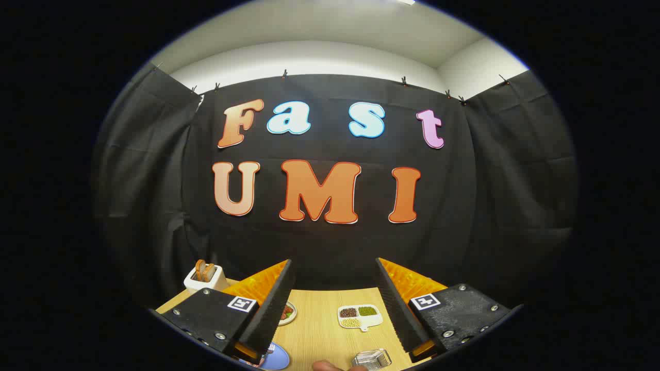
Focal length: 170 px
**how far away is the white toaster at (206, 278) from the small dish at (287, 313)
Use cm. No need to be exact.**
Just about 33 centimetres.

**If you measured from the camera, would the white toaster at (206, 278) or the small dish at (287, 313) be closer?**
Going with the white toaster.

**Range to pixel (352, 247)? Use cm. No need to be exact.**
Looks like 74 centimetres.

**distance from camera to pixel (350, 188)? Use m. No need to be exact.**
0.74 metres from the camera.

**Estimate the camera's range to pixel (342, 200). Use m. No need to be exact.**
Estimated at 0.74 metres.

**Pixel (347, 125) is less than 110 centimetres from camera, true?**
Yes.

